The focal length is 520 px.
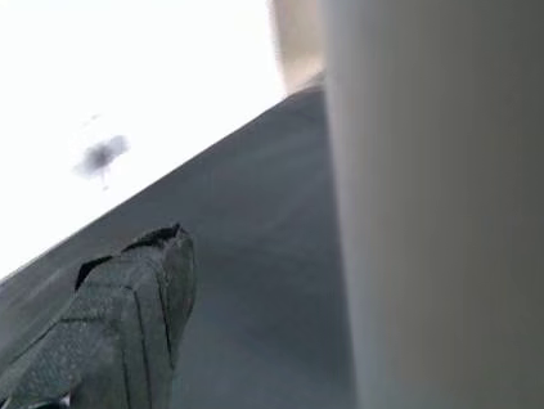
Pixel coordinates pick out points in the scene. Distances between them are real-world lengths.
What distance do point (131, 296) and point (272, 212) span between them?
1.085ft

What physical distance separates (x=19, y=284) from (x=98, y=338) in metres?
0.344

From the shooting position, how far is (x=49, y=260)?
1.315 ft

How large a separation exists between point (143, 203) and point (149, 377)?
0.397 metres

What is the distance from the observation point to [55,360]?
0.068m

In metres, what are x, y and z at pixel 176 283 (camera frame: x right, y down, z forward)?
(-0.016, 0.014, 0.093)

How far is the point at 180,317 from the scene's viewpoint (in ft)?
0.303

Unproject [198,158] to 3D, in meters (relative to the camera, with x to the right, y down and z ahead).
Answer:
(-0.073, -0.046, 0.531)

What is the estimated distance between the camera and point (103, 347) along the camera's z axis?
0.071 m

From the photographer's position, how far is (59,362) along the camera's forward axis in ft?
0.222

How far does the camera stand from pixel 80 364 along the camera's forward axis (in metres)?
0.067

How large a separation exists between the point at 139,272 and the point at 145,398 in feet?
0.062

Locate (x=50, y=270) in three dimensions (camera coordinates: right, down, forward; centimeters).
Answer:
(-15.6, 4.7, 38.7)

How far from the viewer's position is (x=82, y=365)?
0.067 m

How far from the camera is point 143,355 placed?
0.257 ft

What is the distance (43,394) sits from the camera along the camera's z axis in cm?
6.4
